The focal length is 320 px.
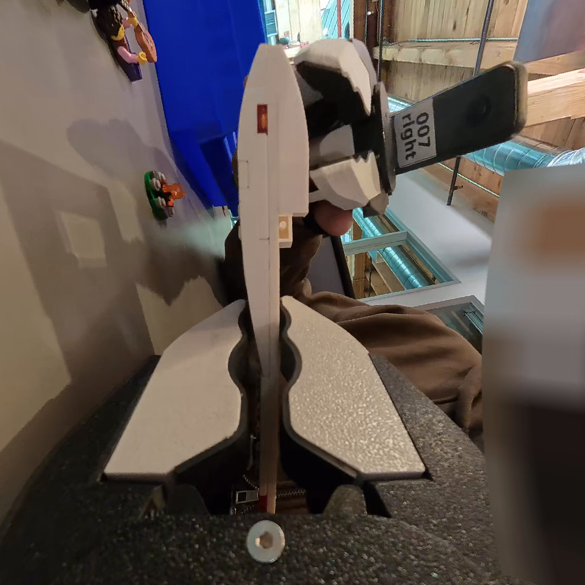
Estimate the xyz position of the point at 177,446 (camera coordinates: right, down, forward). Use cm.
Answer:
(-2.5, 3.3, 6.3)

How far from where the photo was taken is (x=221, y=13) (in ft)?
1.00

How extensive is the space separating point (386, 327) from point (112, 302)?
31.0cm

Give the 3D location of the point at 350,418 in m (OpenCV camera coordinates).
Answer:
(0.013, 0.030, 0.073)

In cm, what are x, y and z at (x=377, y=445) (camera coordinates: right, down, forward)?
(1.8, 3.4, 6.7)

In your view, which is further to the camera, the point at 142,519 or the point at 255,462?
the point at 255,462

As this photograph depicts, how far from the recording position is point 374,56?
5531 millimetres

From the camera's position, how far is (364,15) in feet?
17.71

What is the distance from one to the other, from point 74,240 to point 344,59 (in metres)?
0.15

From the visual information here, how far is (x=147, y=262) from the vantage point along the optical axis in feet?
0.59

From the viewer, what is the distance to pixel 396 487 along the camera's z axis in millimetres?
59

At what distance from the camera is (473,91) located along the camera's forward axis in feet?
0.77

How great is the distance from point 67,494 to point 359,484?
0.183 ft

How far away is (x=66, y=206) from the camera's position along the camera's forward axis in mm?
117

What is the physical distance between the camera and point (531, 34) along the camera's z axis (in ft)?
6.07

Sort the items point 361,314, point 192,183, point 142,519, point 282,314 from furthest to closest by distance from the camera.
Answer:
point 361,314, point 192,183, point 282,314, point 142,519

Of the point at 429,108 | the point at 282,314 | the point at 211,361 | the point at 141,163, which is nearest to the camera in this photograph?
the point at 211,361

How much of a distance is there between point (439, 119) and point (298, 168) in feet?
0.64

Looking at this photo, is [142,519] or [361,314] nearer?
[142,519]

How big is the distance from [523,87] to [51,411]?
11.72 inches

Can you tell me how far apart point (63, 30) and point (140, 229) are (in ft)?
0.29

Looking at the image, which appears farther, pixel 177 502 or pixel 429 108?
pixel 429 108

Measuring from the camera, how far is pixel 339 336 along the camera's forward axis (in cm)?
10.3
